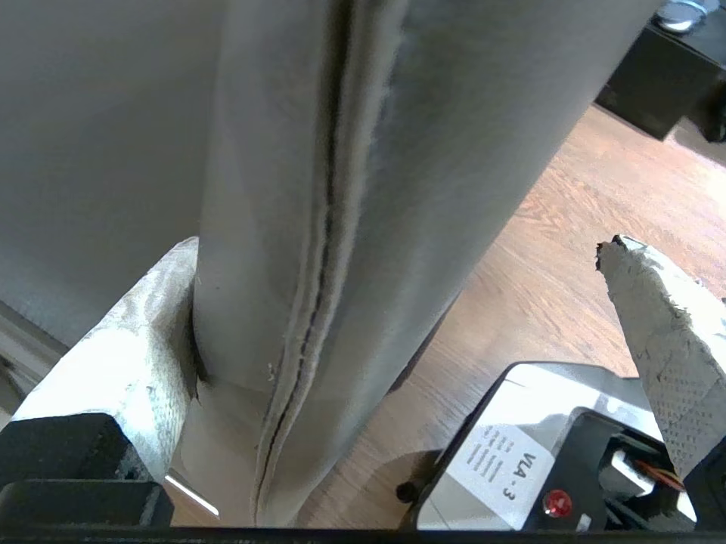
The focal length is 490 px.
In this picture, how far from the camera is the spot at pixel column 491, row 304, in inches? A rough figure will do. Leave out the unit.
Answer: 40
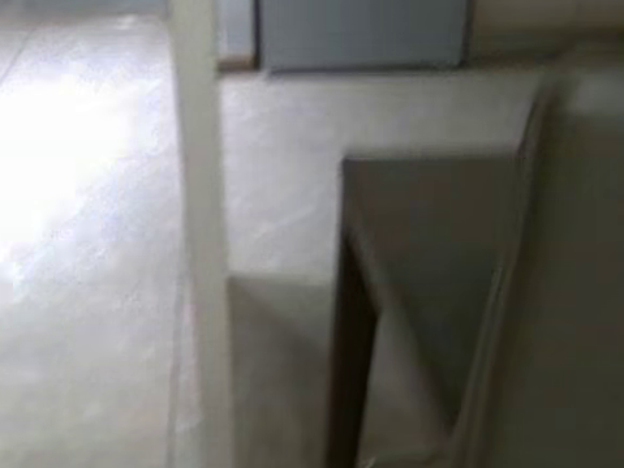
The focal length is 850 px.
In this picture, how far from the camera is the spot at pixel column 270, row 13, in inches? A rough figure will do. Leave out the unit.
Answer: 100
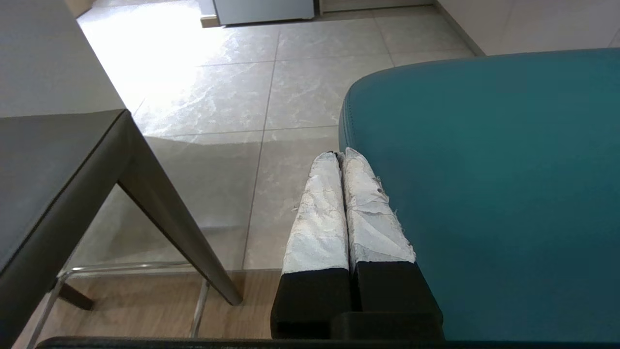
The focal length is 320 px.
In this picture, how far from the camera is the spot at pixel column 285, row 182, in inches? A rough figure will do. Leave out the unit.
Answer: 40
